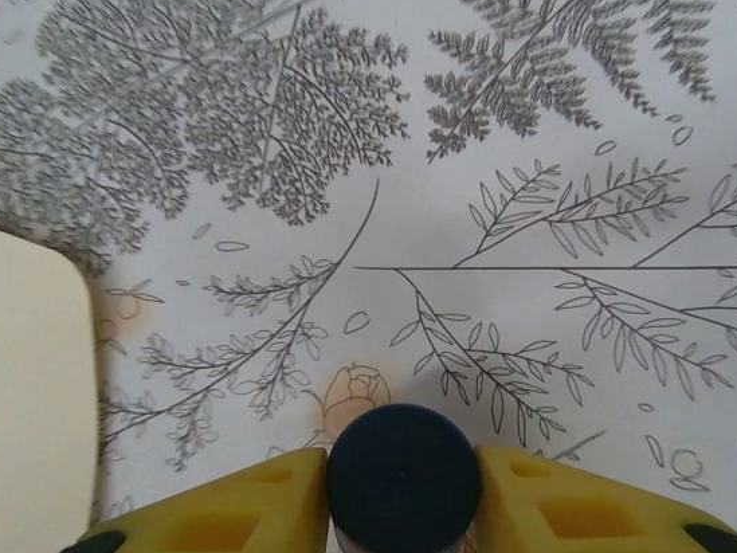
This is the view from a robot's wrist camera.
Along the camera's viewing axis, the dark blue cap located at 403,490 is 83 mm out.
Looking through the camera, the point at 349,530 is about 82 mm away.
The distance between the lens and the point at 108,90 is 152 mm.
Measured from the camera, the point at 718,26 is 116 mm away.
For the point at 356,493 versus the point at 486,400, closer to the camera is the point at 356,493.
